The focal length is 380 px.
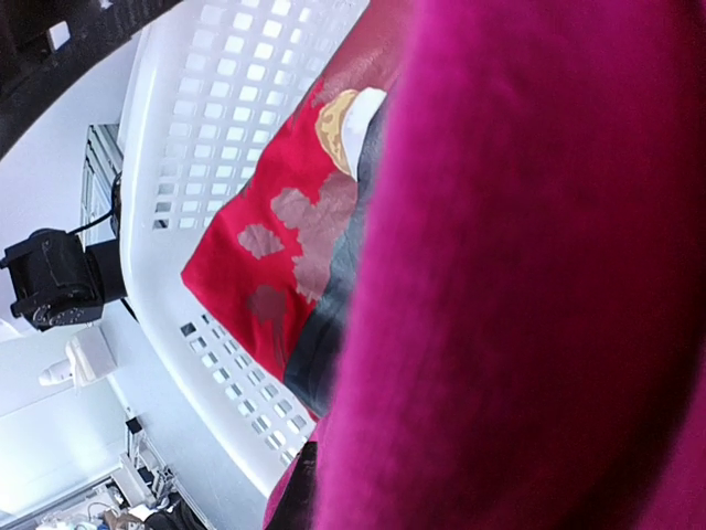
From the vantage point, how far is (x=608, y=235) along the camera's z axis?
0.179 ft

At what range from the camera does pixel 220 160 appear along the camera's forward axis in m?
0.179

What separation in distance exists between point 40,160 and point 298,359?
45.0 cm

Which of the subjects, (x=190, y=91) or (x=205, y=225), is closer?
(x=190, y=91)

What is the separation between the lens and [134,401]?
60.8cm

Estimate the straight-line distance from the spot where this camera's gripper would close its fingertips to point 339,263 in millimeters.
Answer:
74

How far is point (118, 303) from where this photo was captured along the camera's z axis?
0.508 meters

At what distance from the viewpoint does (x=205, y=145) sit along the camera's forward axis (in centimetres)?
16.8

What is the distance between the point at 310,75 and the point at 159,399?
0.518 m

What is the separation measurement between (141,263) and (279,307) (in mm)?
90

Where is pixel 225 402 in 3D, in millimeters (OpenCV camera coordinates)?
(-62, 70, 181)

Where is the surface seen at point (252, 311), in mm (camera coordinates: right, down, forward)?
(-42, 20, 166)

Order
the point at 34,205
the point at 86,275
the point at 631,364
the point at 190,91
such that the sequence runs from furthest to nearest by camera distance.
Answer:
the point at 34,205
the point at 86,275
the point at 190,91
the point at 631,364

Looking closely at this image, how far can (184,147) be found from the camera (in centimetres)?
16.3

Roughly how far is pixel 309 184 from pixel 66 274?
0.271 metres

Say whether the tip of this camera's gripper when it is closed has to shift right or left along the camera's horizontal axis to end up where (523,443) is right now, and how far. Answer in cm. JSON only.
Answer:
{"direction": "right", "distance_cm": 2.9}

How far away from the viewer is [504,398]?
0.183ft

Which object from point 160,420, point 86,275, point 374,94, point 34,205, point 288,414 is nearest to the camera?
point 374,94

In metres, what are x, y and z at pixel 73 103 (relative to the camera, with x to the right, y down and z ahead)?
(-0.318, -0.191, 0.336)

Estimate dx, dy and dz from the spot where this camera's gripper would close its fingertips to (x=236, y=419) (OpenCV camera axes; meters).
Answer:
(-0.056, 0.027, 0.083)

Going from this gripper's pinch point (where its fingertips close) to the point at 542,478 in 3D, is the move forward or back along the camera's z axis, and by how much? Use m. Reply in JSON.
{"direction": "back", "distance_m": 0.042}

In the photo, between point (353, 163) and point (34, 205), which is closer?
point (353, 163)

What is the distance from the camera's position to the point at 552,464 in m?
0.052

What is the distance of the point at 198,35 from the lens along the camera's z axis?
0.128 meters

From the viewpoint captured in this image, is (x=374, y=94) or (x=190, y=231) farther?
(x=190, y=231)

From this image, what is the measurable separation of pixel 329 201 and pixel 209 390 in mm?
118

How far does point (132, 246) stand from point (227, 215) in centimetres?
6.6
